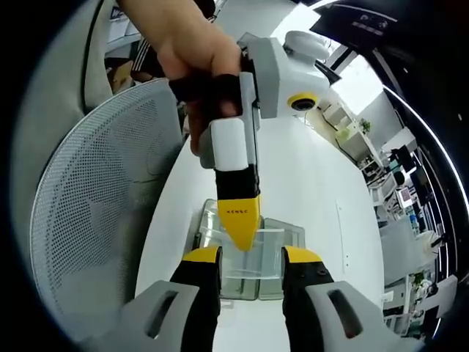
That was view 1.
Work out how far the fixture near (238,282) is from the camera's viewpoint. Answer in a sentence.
From where the picture was taken, the fixture near (238,282) is about 0.241 m away.

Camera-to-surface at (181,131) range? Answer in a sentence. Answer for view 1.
Relative to the camera, the surface at (181,131) sits at a depth of 0.337 m.

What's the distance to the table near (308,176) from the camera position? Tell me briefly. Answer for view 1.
The camera depth at the table near (308,176) is 0.530 m.

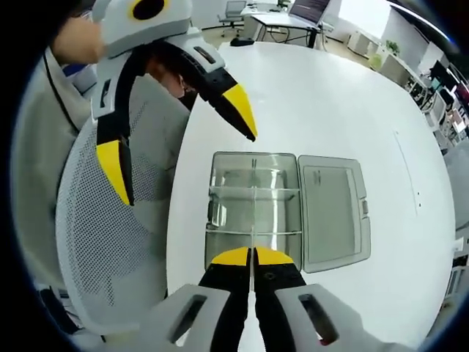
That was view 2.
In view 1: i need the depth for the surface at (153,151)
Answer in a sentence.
The surface at (153,151) lies at roughly 0.259 m from the camera.

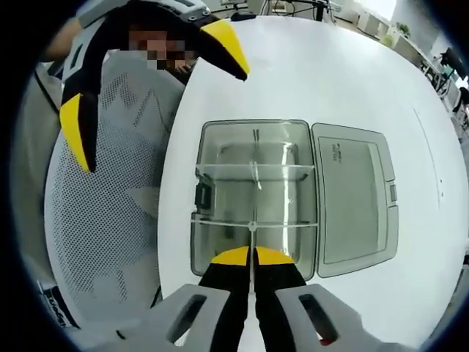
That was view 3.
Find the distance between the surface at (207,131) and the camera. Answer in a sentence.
The surface at (207,131) has a depth from the camera of 0.164 m.

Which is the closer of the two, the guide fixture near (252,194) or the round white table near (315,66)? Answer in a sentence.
Between the round white table near (315,66) and the guide fixture near (252,194), the nearer to the camera turns out to be the guide fixture.

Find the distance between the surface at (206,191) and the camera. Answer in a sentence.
The camera sees the surface at (206,191) at a depth of 0.160 m.

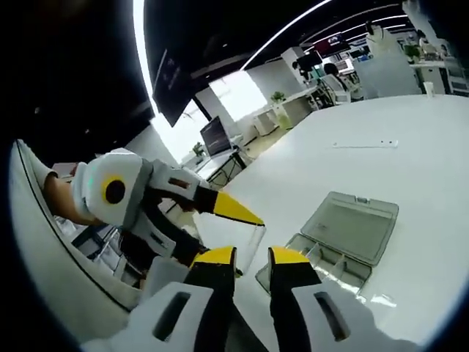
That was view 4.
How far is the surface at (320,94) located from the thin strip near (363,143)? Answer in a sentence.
In the real scene, the surface at (320,94) and the thin strip near (363,143) are separated by 4.106 m, point to point.

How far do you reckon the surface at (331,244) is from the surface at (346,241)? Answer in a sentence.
The 3D distance between the surface at (331,244) and the surface at (346,241) comes to 0.028 m.

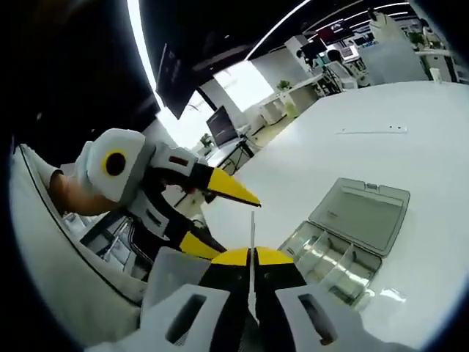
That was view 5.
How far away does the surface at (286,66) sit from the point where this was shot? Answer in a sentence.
The picture puts the surface at (286,66) at a depth of 4.583 m.

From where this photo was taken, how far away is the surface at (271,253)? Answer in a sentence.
The distance between the lens and the surface at (271,253) is 0.098 m.

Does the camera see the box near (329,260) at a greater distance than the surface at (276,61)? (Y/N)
N

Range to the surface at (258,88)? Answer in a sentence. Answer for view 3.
From where the picture was taken, the surface at (258,88) is about 0.229 m away.

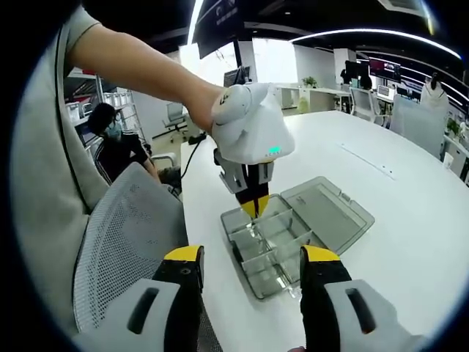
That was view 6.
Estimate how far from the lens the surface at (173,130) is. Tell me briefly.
The camera depth at the surface at (173,130) is 4.155 m.

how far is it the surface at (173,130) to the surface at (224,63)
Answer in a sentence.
The direct distance between the surface at (173,130) and the surface at (224,63) works out to 2.442 m.

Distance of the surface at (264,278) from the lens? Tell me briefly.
The depth of the surface at (264,278) is 0.203 m.

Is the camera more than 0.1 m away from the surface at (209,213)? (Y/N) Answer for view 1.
Y

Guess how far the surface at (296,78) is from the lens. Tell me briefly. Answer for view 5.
The surface at (296,78) is at a depth of 4.793 m.

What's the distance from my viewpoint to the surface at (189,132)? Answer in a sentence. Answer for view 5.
The surface at (189,132) has a depth from the camera of 3.915 m.

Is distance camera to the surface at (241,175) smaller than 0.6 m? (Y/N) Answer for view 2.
Y

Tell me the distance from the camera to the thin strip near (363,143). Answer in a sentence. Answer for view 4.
The camera is separated from the thin strip near (363,143) by 0.413 m.

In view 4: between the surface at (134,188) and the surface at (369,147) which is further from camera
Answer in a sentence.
Between the surface at (134,188) and the surface at (369,147), the object deeper in the scene is the surface at (369,147).

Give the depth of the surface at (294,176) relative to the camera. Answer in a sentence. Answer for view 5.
Measured from the camera, the surface at (294,176) is 0.482 m away.

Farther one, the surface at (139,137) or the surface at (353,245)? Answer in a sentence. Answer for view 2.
Looking at the surface at (139,137) and the surface at (353,245), the one further back is the surface at (139,137).

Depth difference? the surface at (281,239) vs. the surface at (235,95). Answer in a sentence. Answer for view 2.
Along the depth axis, the surface at (281,239) lies beyond the surface at (235,95) by 0.100 m.

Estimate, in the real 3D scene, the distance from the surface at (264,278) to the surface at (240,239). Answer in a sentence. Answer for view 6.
The estimated distance from the surface at (240,239) to the surface at (264,278) is 0.075 m.

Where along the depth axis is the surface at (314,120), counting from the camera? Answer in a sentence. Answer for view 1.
Relative to the camera, the surface at (314,120) sits at a depth of 3.325 m.

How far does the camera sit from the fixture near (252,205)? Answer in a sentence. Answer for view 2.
The fixture near (252,205) appears at a camera distance of 0.231 m.

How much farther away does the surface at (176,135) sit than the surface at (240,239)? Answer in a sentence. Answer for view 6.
Relative to the camera, the surface at (176,135) is deeper than the surface at (240,239) by 3.500 m.

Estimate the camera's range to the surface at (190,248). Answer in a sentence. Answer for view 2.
Measured from the camera, the surface at (190,248) is 0.209 m away.

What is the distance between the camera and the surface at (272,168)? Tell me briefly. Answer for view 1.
The surface at (272,168) is at a depth of 0.453 m.

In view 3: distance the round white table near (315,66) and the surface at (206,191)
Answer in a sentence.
Measured point to point, the round white table near (315,66) and the surface at (206,191) are 0.322 m apart.

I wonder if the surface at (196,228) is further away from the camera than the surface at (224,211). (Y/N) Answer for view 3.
N

